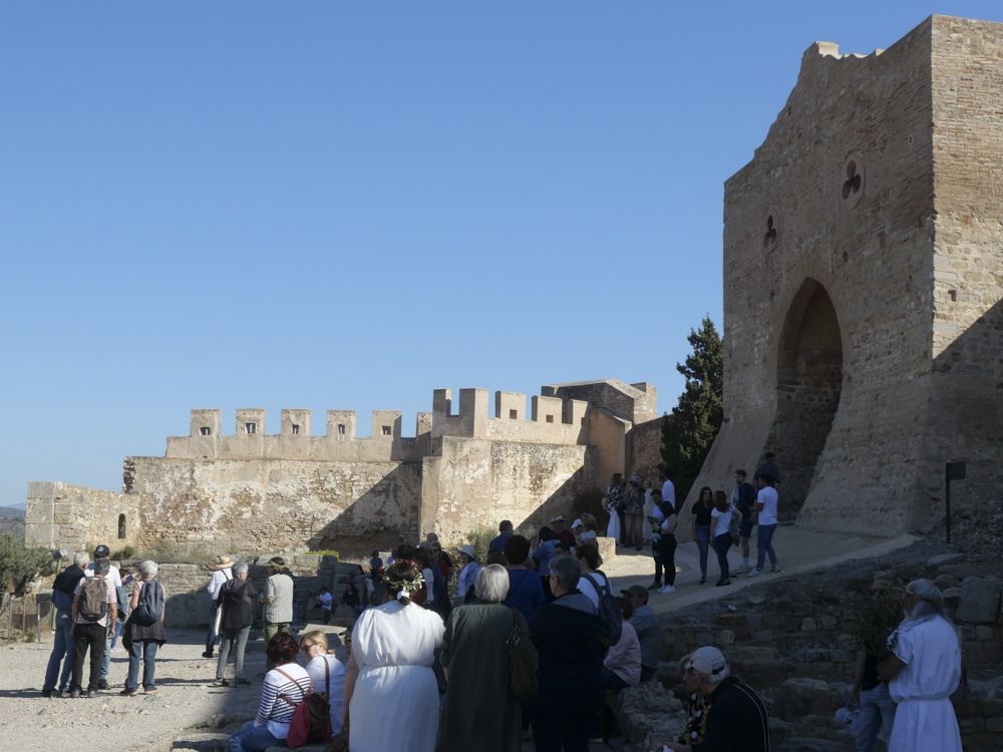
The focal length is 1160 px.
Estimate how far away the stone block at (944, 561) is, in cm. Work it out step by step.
Endpoints: (925, 564), (963, 555)
Physical size ≈ 39.4 cm
Apparent size = √((963 - 925)² + (564 - 555)²) = 39 px
Distance from the camera = focal length · physical size / apparent size = 1160 · 39.4 / 39 = 1171.9 cm
